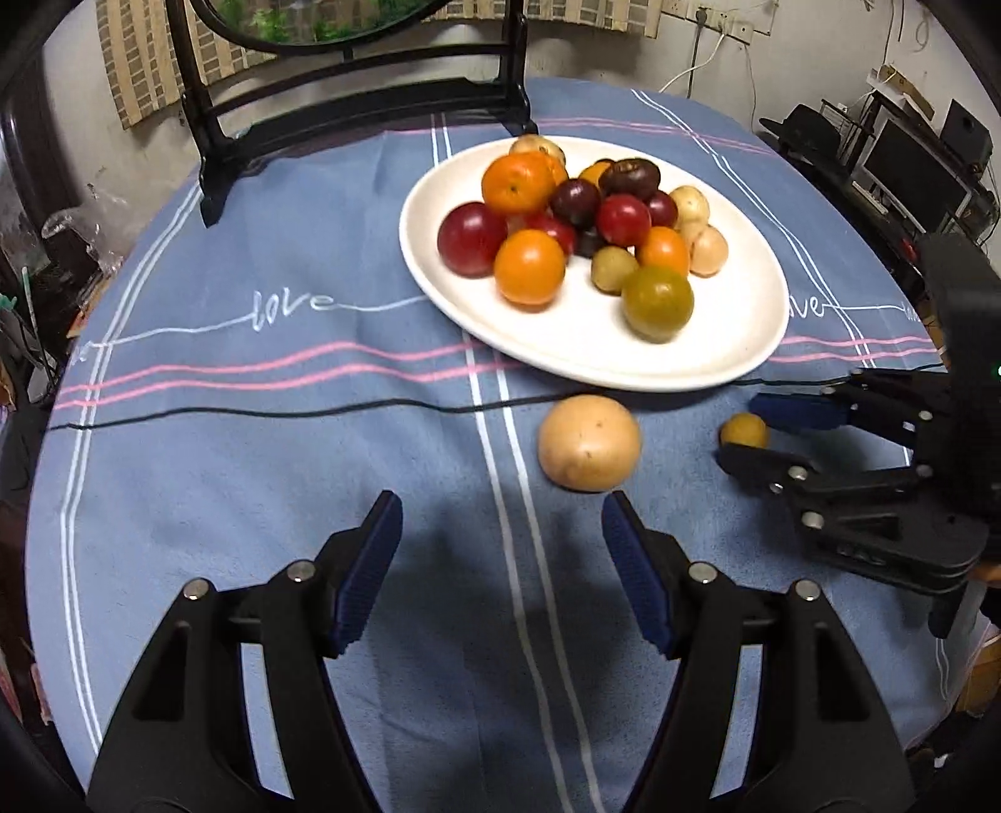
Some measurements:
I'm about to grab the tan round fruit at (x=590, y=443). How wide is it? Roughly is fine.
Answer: 44 mm
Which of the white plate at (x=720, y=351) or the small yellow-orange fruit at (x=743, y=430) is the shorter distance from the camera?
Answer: The small yellow-orange fruit
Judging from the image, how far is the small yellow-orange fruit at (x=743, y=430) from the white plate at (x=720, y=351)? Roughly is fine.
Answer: 52 mm
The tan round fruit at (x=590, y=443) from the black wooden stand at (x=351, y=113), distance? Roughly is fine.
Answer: 403 mm
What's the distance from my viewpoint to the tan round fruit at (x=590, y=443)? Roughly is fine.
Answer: 148 mm
